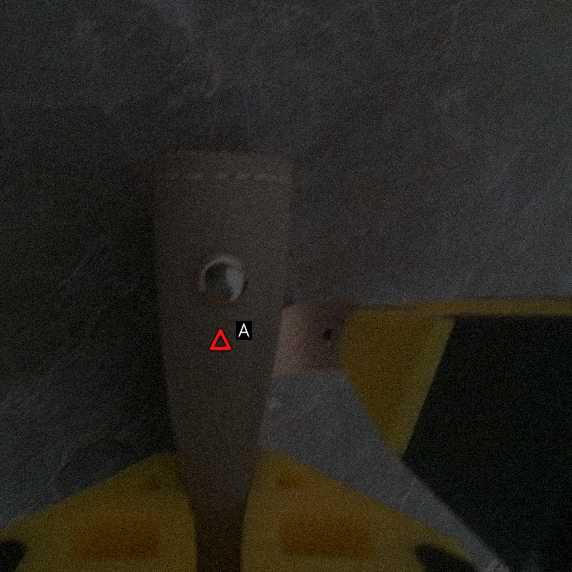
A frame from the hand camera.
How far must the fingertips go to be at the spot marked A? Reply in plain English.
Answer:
My estimate: 4 centimetres.
